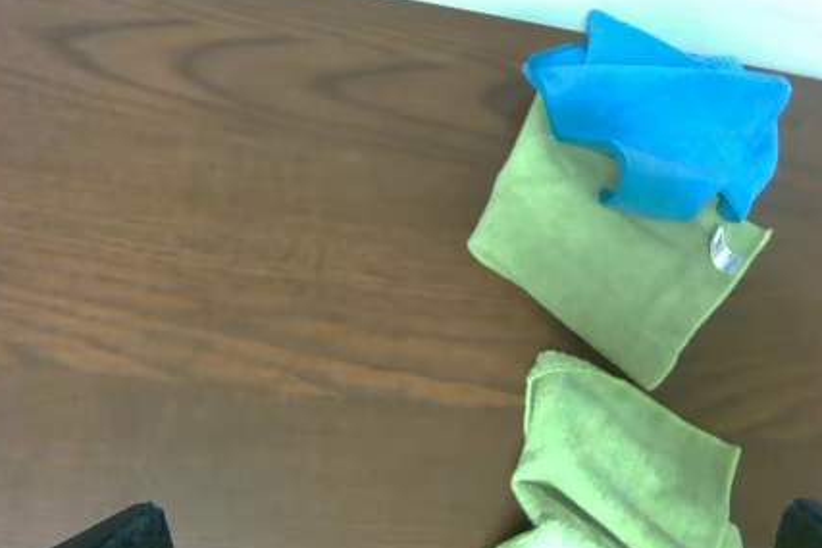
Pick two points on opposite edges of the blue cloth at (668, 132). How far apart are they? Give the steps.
True size ≈ 20.7 cm
Opposite edges: (532, 83), (774, 170)
Size in the image = √((774 − 532)² + (170 − 83)²) = 257 px
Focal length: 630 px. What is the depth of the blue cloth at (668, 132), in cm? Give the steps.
Distance = focal length × true size ÷ size in the image = 630 × 20.7 ÷ 257 = 50.7 cm
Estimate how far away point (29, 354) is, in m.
0.38
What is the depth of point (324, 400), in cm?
40.5
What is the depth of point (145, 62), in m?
0.47
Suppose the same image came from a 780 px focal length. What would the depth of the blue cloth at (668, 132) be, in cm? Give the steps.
Distance = focal length × true size ÷ size in the image = 780 × 20.7 ÷ 257 = 62.8 cm
